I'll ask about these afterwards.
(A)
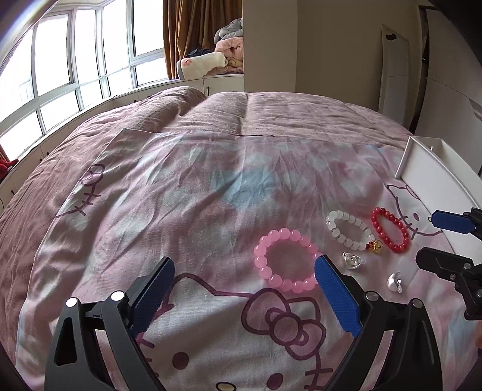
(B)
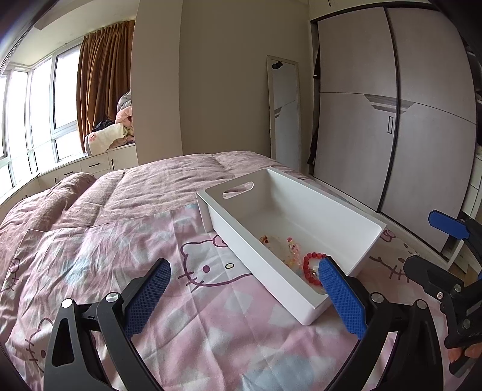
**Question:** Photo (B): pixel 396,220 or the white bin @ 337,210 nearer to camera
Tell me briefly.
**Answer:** The white bin @ 337,210 is in front.

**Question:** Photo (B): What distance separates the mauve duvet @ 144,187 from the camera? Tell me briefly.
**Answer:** Roughly 620 mm.

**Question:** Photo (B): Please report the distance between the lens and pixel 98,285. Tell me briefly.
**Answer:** I'd say 239 mm.

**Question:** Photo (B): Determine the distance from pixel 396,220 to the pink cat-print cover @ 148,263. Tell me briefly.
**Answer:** approx 1683 mm

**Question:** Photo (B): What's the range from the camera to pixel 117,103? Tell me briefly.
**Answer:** I'd say 1501 mm.

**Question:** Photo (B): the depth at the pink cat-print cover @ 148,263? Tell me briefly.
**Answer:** Estimated at 308 mm.

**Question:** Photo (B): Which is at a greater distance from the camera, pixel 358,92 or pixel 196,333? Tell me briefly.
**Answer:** Pixel 358,92, it's more distant.

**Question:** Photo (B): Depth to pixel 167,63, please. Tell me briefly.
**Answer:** Maybe 995 mm.

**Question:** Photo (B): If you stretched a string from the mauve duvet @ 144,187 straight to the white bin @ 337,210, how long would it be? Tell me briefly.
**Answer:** About 629 mm apart.

